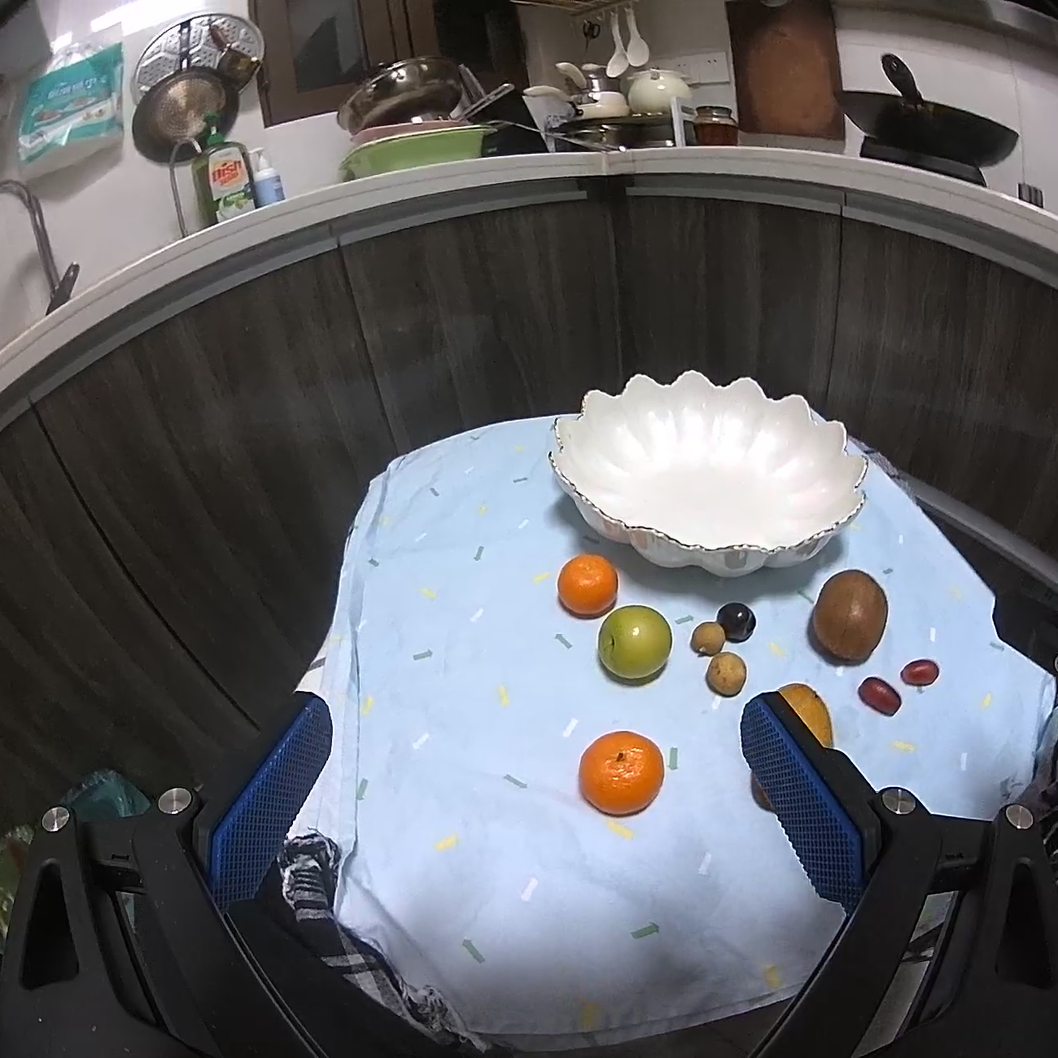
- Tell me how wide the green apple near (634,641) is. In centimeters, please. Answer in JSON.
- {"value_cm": 4.7}
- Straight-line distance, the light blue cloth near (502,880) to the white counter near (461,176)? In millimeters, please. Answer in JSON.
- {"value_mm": 688}
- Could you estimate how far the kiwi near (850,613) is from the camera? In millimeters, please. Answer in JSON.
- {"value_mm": 279}
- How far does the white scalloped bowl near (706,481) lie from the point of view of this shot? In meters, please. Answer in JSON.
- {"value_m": 0.465}
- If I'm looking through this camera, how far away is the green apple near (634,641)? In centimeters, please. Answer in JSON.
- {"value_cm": 29.7}
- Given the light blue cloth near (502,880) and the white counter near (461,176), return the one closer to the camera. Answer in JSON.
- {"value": "light blue cloth"}
